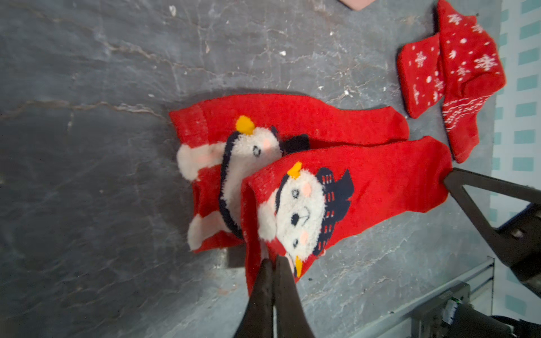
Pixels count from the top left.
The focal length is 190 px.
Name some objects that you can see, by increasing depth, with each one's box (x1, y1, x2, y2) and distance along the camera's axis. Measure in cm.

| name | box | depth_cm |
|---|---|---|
| red snowflake sock | [397, 34, 445, 118] | 23.3 |
| red snowflake sock | [438, 0, 506, 163] | 27.0 |

